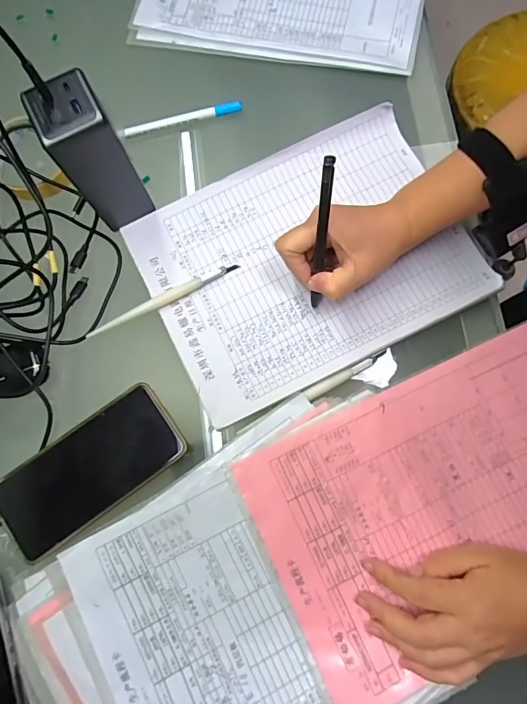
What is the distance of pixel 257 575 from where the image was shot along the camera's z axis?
340 millimetres

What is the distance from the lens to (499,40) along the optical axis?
79.7 centimetres

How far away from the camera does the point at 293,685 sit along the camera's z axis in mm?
325

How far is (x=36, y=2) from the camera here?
0.465m

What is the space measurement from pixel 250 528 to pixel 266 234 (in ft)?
0.861

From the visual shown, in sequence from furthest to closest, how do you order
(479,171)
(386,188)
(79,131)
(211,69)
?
1. (211,69)
2. (386,188)
3. (479,171)
4. (79,131)

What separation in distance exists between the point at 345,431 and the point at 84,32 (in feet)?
1.640

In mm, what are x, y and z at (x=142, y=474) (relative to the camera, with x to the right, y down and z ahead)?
(-103, 104, 359)

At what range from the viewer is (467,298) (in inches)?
15.01

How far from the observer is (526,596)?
0.300m

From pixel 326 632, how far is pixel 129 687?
0.515 feet

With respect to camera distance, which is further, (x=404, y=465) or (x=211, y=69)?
(x=211, y=69)

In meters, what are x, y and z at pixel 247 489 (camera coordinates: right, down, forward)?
(-0.013, 0.112, 0.346)

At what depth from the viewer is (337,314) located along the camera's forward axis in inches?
15.32

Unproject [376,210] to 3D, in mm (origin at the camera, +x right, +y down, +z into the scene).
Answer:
(97, -121, 363)

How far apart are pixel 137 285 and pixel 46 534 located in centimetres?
22.8

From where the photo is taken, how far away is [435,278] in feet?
1.284

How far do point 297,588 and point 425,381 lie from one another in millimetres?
202

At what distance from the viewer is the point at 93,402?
418 mm

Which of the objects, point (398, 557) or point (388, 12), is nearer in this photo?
point (398, 557)

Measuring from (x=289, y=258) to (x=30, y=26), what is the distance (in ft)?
1.342

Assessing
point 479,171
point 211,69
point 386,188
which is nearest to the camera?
point 479,171

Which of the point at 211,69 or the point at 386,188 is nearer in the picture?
the point at 386,188
